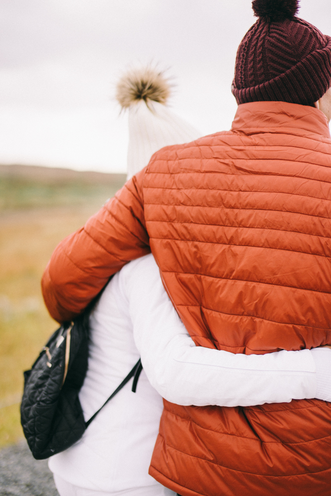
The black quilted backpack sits 674 mm from the camera.
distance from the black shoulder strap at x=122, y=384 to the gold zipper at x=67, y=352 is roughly 113 mm
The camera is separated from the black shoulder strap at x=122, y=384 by 676 mm.
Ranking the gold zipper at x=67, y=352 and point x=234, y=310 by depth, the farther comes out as the gold zipper at x=67, y=352.
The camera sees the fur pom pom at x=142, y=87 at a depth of 861 mm.
